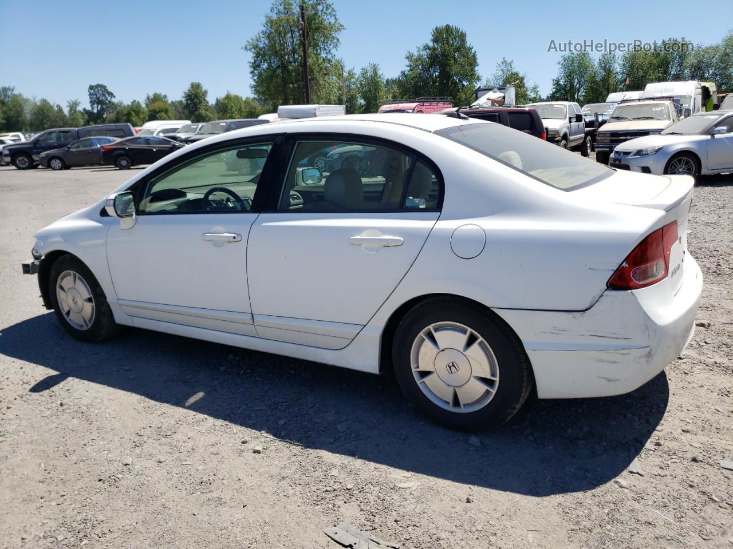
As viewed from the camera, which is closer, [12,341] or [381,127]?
[381,127]

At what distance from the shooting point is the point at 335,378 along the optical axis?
390cm

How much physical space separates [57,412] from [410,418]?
2149mm

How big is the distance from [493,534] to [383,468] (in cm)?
67

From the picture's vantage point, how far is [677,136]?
1216cm

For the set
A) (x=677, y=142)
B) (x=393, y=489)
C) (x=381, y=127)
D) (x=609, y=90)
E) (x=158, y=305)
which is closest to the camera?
(x=393, y=489)

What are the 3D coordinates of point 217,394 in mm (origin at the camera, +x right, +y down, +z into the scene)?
(-940, 762, 3746)

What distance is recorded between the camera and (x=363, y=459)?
299 centimetres

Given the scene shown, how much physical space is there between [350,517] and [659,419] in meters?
1.77

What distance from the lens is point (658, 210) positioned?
9.10ft

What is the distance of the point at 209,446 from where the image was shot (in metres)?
3.16

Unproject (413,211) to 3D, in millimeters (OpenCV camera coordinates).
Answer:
(248, -333, 3145)

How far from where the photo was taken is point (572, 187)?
308 centimetres

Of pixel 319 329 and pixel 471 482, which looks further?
pixel 319 329

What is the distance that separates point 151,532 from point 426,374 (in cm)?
151

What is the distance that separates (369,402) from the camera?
3.56 m

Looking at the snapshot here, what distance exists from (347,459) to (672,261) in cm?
189

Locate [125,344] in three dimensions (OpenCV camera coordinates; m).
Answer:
(-1.89, 0.55, 4.64)

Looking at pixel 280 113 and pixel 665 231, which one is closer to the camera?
pixel 665 231

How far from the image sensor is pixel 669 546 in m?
2.27

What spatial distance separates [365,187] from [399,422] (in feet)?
4.40

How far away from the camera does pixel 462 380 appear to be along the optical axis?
3055 mm

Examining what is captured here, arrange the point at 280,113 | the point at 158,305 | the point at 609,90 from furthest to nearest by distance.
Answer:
the point at 609,90
the point at 280,113
the point at 158,305
